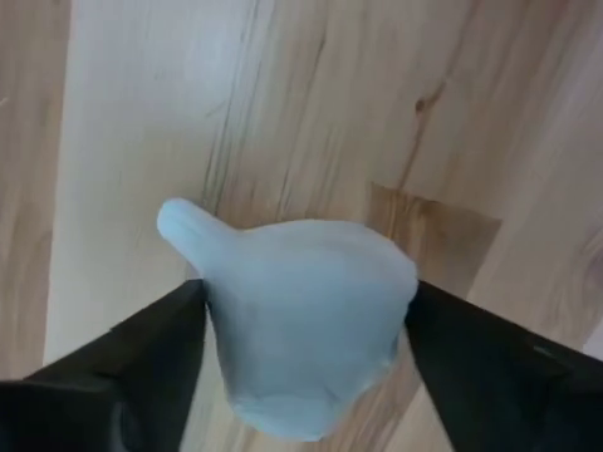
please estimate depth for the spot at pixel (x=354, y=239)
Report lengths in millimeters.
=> 103 mm.
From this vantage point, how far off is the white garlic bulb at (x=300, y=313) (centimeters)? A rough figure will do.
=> 10 cm.
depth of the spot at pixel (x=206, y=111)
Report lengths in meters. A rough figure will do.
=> 0.11 m.
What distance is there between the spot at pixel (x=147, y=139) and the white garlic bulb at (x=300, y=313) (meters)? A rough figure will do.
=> 0.07 m.
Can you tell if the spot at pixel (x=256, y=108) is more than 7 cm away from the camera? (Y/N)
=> Y.
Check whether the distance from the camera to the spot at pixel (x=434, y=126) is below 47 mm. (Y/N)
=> N.
